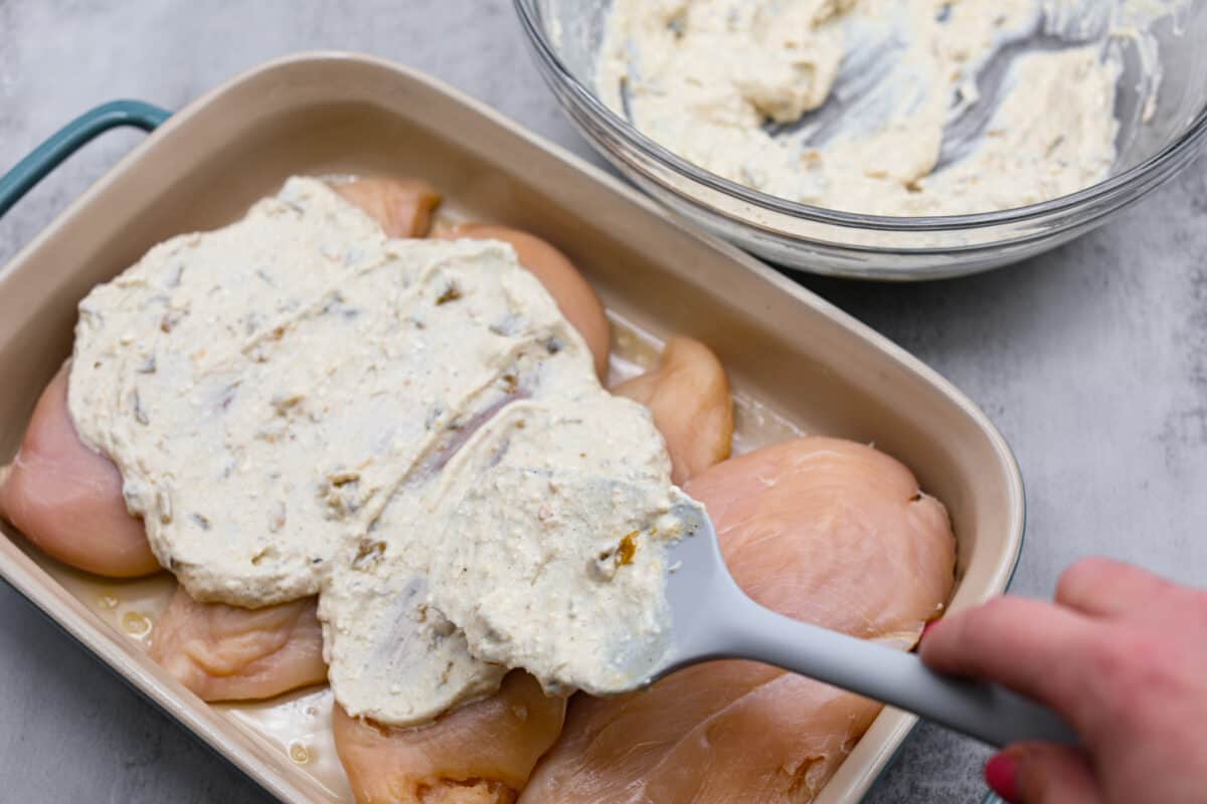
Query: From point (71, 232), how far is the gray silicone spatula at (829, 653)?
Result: 33.5 centimetres.
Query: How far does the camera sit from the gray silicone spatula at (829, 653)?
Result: 48.0 centimetres.
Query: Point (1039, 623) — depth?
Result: 40.9 centimetres.
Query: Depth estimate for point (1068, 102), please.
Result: 68.6 centimetres.
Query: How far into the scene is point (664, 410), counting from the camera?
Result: 60.9 centimetres.
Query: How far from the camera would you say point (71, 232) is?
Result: 62.1 centimetres.
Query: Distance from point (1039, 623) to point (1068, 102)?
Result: 34.3 centimetres.
